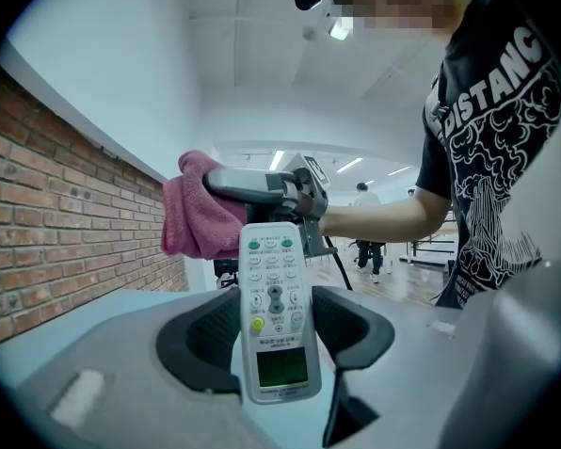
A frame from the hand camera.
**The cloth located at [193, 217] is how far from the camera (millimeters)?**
Approximately 93 millimeters

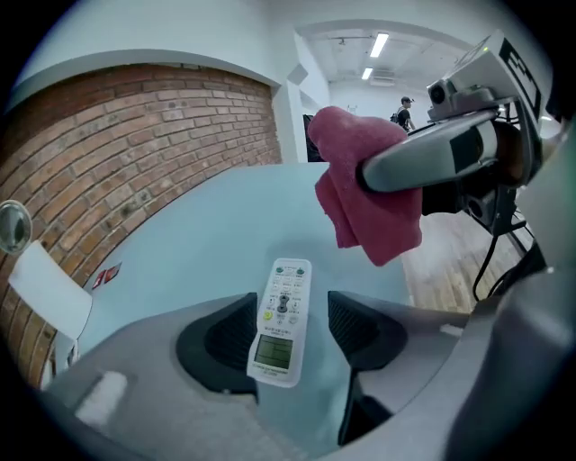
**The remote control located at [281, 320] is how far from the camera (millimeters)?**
Approximately 112 millimeters

